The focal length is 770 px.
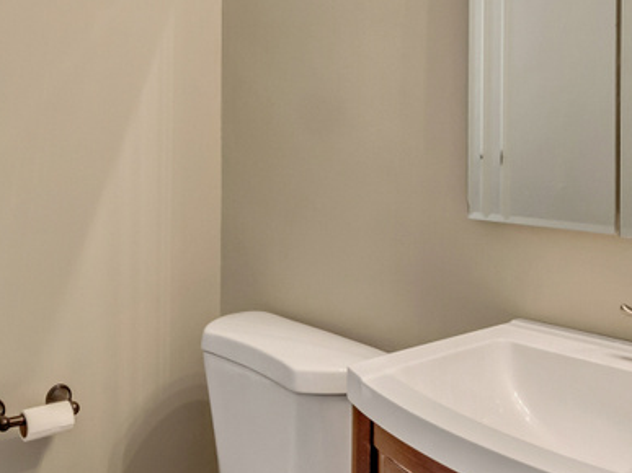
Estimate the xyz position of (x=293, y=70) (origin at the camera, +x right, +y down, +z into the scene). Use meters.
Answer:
(-0.06, -0.39, 1.78)

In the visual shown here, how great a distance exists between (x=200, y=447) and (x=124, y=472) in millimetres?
222

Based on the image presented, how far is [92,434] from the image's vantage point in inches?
72.8

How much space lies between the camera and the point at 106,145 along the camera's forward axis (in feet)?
5.82

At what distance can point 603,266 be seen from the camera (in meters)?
1.32

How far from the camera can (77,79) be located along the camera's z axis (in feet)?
5.57

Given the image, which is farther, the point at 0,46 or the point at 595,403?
the point at 0,46

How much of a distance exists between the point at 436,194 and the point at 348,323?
1.22 ft

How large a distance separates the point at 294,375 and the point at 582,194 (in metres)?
0.59

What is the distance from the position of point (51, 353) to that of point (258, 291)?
0.51 metres

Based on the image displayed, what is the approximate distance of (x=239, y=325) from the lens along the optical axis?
1.69 metres

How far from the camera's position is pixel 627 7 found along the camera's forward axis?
4.00ft

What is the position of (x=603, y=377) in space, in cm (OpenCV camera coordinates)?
(39, 19, 118)

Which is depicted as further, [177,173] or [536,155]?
[177,173]

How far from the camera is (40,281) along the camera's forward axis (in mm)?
1704

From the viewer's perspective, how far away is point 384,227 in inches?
64.3

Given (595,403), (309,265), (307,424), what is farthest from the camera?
(309,265)

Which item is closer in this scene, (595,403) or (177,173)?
(595,403)

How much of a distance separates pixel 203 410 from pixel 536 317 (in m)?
0.99

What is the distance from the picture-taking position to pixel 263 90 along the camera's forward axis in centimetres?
186

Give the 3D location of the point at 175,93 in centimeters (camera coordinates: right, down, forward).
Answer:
(-36, -36, 189)

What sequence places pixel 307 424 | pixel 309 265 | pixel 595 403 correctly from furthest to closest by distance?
pixel 309 265, pixel 307 424, pixel 595 403

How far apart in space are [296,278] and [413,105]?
0.52m
